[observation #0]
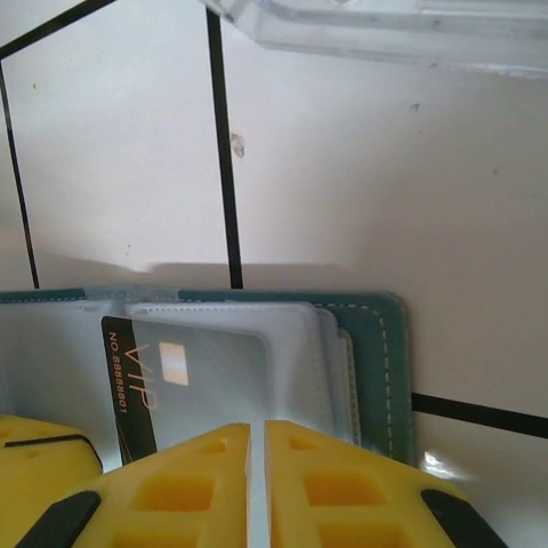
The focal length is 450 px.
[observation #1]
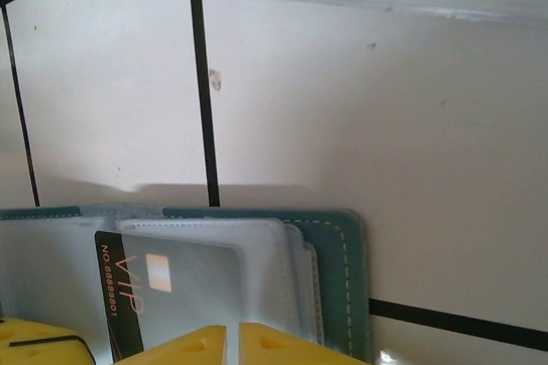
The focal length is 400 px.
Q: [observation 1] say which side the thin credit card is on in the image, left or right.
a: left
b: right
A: a: left
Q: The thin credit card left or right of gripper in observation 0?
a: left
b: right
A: a: left
